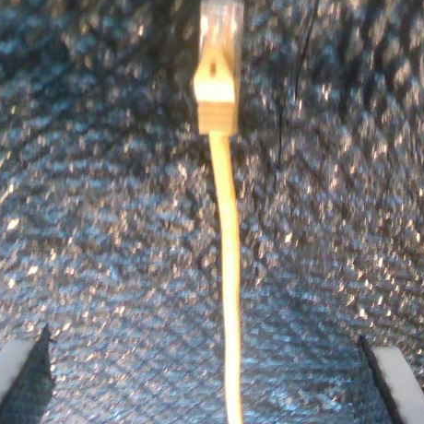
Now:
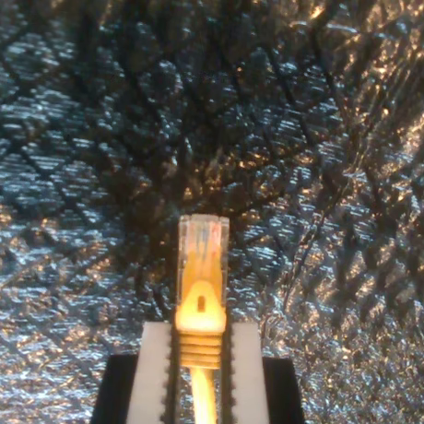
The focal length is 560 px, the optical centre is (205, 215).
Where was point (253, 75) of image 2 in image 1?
out of view
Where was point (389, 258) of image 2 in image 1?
[386, 39]
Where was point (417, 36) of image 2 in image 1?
out of view
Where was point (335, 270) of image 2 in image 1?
[338, 54]
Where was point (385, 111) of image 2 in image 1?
out of view
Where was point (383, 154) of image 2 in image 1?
out of view
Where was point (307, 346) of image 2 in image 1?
[321, 135]
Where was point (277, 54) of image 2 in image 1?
out of view
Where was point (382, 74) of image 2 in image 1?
out of view
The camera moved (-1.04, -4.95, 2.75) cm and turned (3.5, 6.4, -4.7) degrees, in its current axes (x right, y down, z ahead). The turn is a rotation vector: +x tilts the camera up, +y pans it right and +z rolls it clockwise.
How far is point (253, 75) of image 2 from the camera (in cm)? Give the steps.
Match in image 1: out of view, so can't triangulate
Depth by eye: about 11.7 cm
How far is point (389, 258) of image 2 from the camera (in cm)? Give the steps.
Match in image 1: (386, 39)
Lens distortion: small
Corrected for the turn = (386, 39) rotated by (-3.5, -6.4, 4.7) degrees = (328, 93)
Parallax in y = 93 - 258 = -165 px
Pixels from centre = 93 - 215 = -122 px
Depth = (focal length * move down - pixels from centre * move ahead) / parallax = (560 * (-4.95) - (-122) * 2.75) / (-165) = (-2772 - (-335.5)) / (-165) = -2436.5 / (-165) = 14.8 cm
